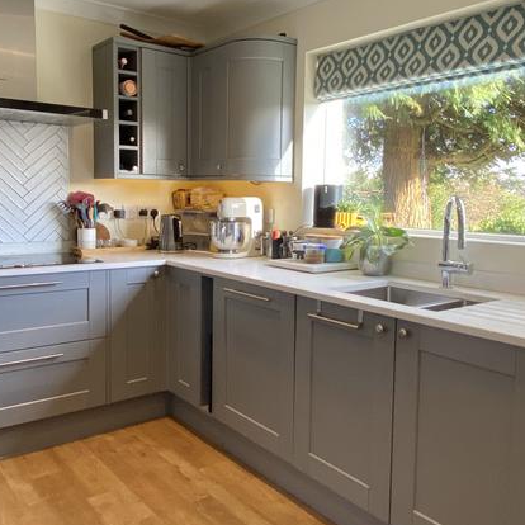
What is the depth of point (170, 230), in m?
3.436
